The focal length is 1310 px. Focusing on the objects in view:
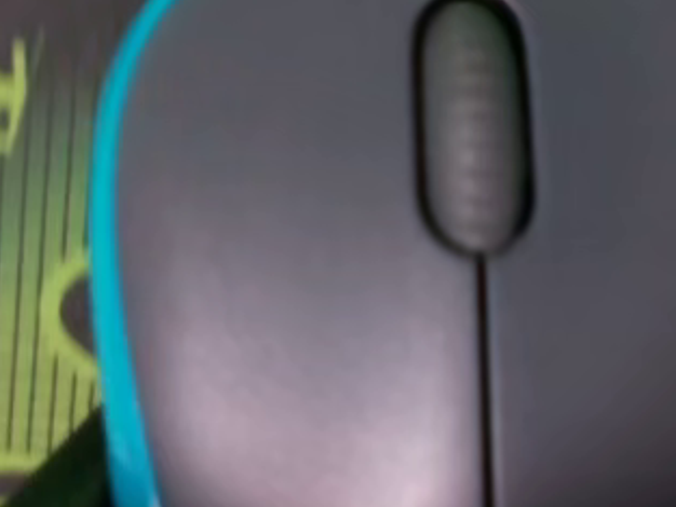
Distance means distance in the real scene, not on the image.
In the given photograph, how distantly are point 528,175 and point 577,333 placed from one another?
14 millimetres

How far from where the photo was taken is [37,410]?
0.195m

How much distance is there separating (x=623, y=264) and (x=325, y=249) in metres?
0.024

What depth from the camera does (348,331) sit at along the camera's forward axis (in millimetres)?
104

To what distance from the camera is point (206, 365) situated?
104 millimetres

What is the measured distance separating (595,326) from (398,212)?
0.060ft

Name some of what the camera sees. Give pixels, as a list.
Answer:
- mouse (469, 290)

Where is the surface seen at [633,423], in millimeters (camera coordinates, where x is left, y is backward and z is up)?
(-24, -104, -14)

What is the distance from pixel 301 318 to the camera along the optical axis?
10.5cm

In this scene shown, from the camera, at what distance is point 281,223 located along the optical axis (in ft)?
0.350

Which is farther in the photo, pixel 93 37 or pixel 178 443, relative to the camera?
pixel 93 37

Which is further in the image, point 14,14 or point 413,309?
point 14,14

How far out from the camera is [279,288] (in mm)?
105

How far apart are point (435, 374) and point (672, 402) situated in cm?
1.9

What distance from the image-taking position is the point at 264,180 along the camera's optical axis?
108 millimetres

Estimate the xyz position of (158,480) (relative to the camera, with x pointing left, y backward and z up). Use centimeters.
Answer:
(1.4, -10.4, -1.7)

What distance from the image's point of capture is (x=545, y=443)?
0.341 ft
